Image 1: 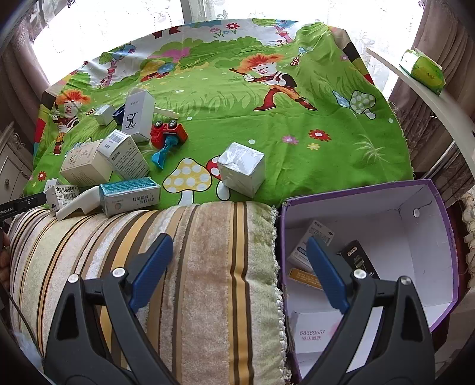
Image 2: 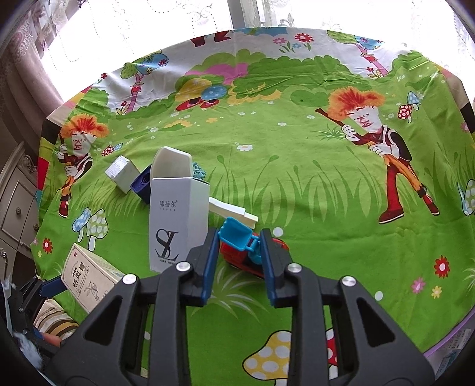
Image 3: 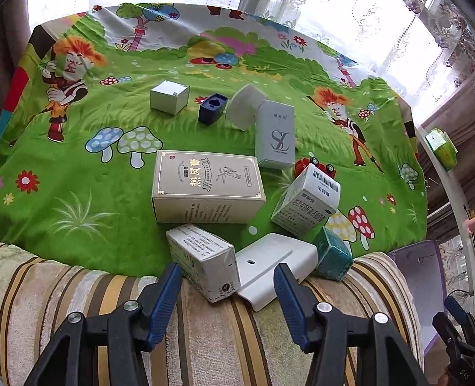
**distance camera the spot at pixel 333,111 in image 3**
about 44.6 centimetres

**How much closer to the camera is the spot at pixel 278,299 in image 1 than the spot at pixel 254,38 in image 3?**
31.7 centimetres

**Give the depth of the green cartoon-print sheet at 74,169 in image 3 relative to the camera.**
about 18.0 centimetres

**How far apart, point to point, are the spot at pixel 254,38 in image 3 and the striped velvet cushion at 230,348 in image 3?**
about 61.5 centimetres

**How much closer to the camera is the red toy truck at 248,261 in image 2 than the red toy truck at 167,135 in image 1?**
10.9 centimetres

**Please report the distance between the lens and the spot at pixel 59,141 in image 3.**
about 18.8 centimetres

